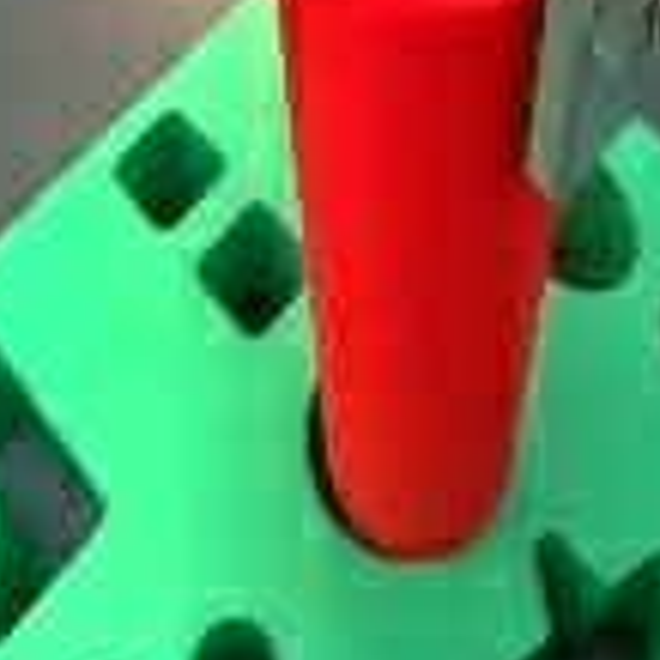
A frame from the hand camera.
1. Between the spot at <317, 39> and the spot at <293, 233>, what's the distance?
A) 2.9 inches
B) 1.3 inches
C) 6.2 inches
C)
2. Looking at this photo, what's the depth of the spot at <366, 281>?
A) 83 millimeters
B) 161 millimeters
B)
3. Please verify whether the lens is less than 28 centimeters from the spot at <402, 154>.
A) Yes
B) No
A)
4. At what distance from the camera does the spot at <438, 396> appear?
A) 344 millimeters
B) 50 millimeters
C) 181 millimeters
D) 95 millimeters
C)
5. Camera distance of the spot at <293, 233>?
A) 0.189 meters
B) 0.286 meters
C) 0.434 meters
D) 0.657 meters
B)
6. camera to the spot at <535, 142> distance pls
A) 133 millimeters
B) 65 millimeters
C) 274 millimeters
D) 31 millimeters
A)
